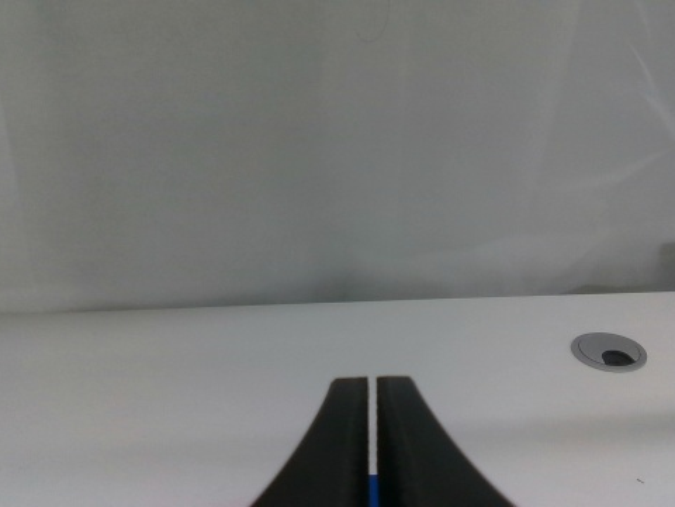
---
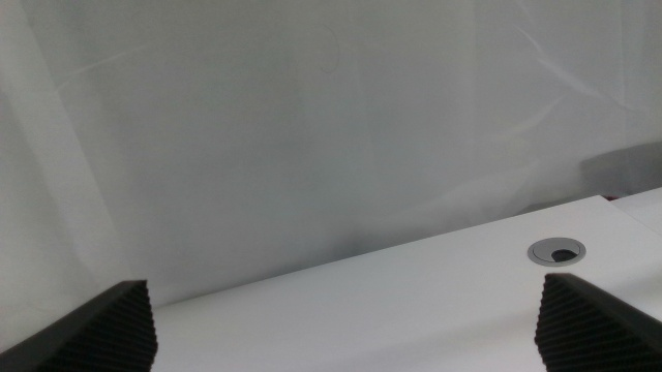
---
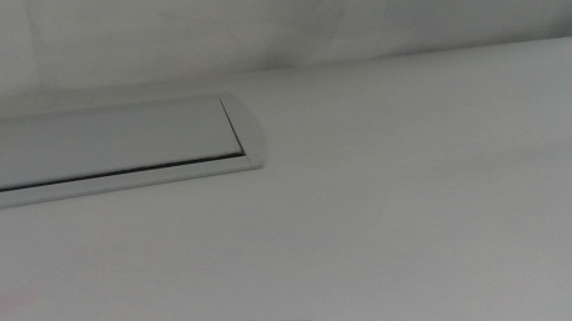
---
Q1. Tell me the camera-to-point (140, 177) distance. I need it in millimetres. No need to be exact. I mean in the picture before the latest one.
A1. 570

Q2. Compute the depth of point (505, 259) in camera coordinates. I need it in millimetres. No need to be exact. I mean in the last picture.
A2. 323

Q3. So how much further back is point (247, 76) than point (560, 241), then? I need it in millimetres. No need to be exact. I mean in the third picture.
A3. 166

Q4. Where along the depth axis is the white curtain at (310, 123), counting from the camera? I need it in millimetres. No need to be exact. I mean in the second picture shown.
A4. 572

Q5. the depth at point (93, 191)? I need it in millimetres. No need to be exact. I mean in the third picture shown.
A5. 368

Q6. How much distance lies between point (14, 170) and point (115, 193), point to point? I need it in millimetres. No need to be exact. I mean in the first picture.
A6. 85

